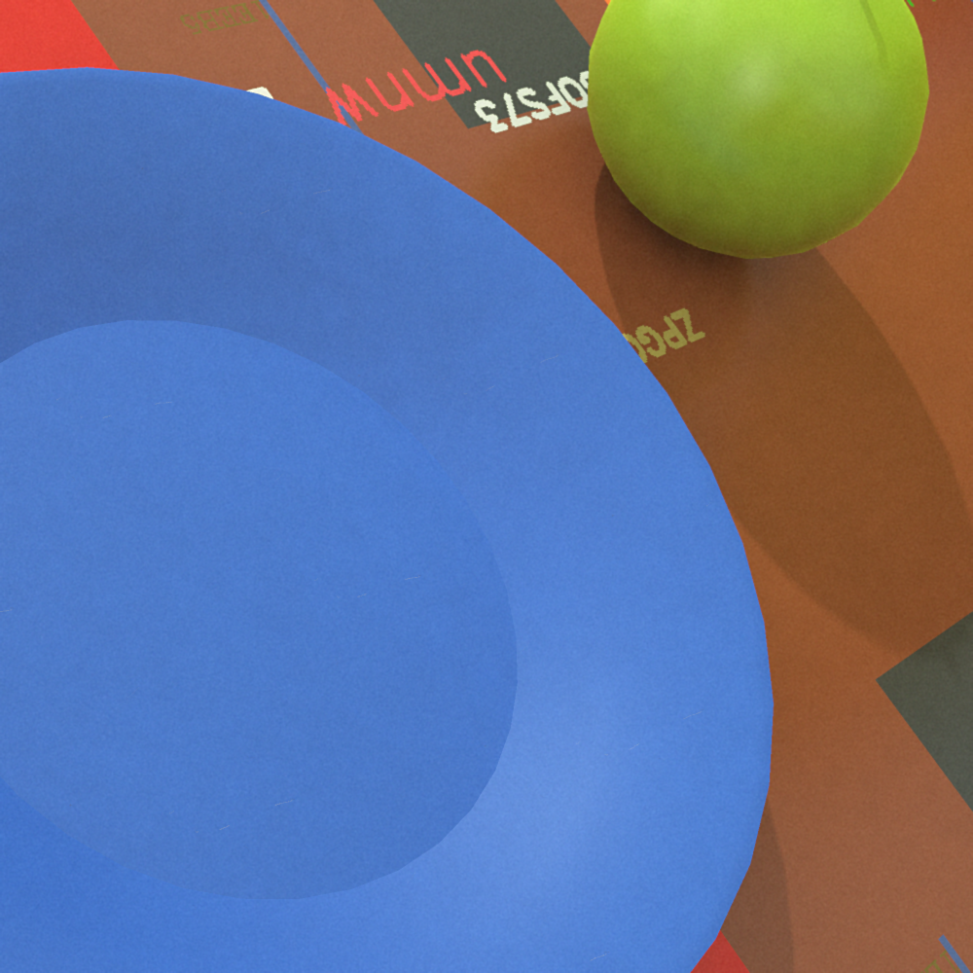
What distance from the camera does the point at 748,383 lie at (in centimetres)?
42.4

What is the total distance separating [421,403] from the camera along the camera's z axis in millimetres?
366

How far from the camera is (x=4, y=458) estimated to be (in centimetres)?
31.8

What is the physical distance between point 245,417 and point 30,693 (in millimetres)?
71

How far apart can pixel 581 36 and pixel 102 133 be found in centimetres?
15.3

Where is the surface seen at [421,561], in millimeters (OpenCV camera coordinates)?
(-12, 13, 348)

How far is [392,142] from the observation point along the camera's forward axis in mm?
409

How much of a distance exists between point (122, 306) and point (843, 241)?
0.20 meters

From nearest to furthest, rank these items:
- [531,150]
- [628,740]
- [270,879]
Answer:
[270,879], [628,740], [531,150]

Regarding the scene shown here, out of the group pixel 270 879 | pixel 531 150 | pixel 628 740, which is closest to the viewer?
pixel 270 879

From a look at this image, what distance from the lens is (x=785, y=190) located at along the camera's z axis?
15.65 inches

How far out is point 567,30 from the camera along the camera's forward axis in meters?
0.46

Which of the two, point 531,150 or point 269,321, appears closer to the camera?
point 269,321

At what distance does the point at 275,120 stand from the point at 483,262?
0.155 feet

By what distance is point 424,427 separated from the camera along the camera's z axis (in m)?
0.36

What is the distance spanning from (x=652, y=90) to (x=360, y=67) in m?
0.07

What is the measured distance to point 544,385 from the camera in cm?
37.1

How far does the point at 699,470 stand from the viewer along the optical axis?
0.37 meters

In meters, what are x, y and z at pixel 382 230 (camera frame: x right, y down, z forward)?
(-0.020, -0.049, 0.369)

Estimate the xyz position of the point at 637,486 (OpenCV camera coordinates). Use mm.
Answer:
(28, 0, 366)

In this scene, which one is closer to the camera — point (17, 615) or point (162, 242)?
point (17, 615)

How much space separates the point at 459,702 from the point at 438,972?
0.177 ft
